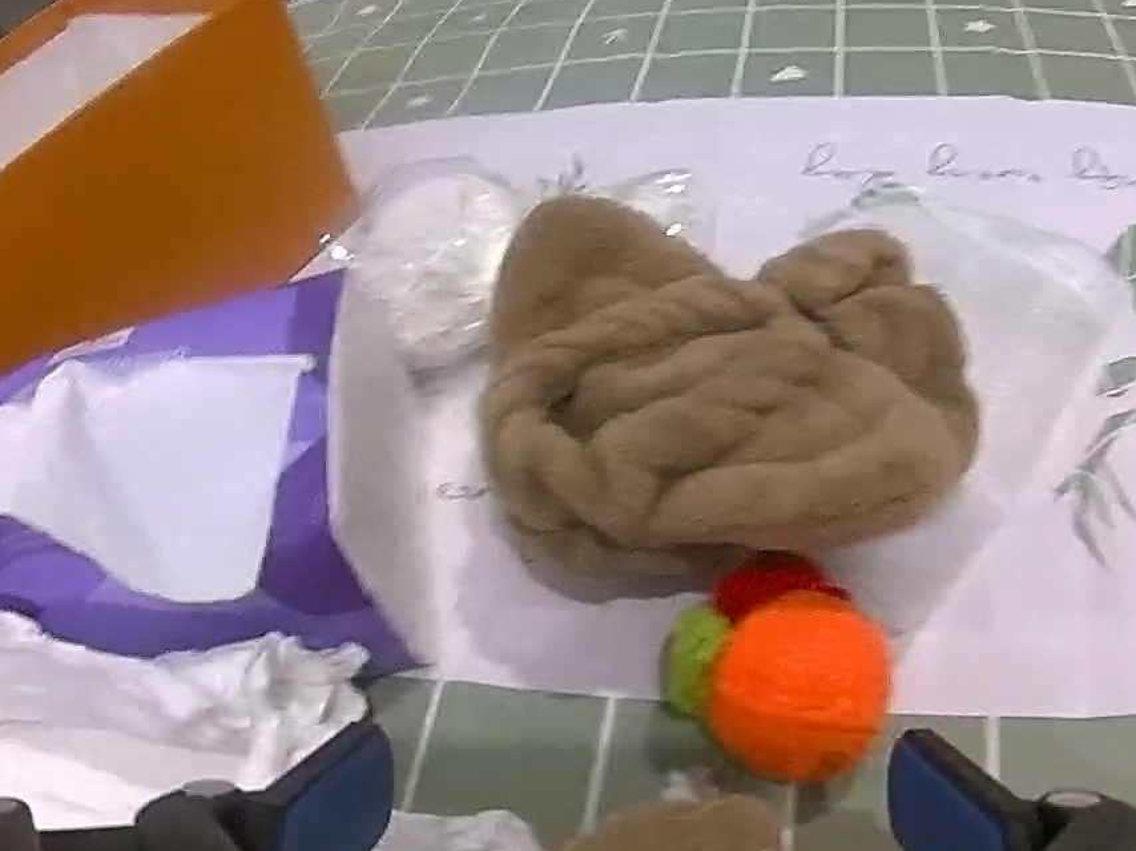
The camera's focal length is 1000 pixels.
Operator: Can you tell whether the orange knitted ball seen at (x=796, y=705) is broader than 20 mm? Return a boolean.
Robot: True
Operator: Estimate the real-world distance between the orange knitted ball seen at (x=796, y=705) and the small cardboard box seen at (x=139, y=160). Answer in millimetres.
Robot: They're about 289 mm apart.
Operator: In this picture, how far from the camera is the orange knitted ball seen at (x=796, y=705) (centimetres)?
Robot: The orange knitted ball seen at (x=796, y=705) sits about 20.4 cm away.
